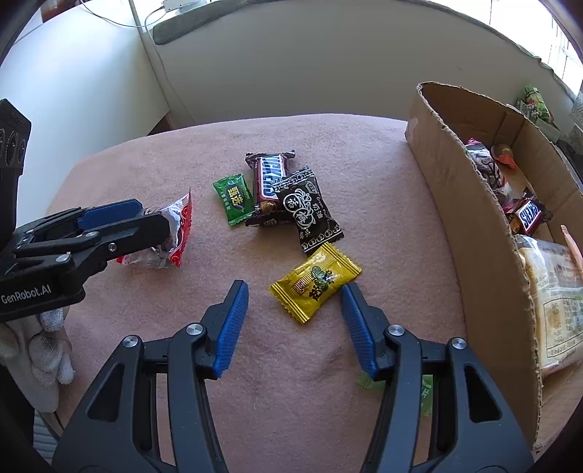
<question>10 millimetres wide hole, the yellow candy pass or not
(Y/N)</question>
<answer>N</answer>
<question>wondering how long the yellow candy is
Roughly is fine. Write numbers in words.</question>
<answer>forty-six millimetres</answer>
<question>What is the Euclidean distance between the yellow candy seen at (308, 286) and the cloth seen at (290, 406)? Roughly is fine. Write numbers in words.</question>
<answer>sixty-eight millimetres</answer>
